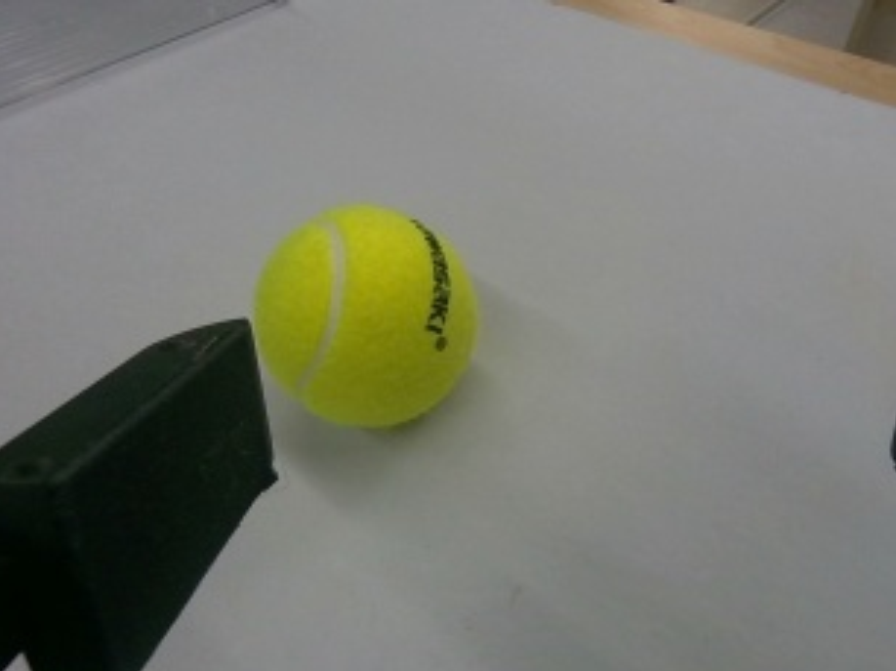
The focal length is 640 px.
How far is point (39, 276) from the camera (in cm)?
25.7
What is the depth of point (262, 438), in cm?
8.6
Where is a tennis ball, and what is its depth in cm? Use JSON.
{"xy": [364, 297], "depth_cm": 16.8}
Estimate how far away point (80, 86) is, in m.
0.362
